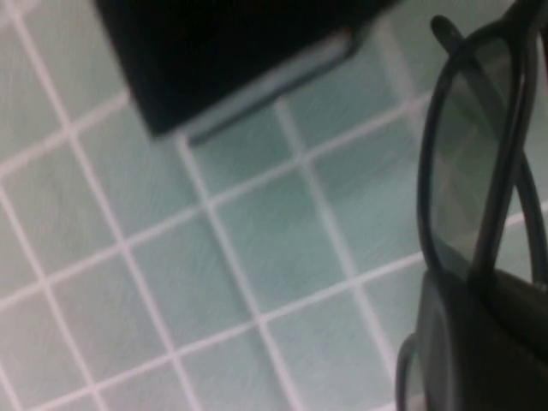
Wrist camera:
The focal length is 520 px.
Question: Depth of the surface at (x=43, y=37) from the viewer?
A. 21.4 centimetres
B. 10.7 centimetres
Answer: A

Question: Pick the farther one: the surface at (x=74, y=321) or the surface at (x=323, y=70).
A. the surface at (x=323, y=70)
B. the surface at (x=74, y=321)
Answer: B

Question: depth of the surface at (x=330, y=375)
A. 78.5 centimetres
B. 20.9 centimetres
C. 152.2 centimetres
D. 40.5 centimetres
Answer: B

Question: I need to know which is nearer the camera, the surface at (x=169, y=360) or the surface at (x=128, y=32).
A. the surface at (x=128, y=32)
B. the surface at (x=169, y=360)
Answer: A

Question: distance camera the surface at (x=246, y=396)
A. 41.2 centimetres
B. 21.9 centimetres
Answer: B

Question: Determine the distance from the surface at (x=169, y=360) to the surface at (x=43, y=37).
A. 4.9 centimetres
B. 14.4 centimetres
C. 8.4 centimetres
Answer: B

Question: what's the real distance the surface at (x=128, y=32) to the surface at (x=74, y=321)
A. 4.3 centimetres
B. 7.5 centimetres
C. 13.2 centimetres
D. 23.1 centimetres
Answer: C

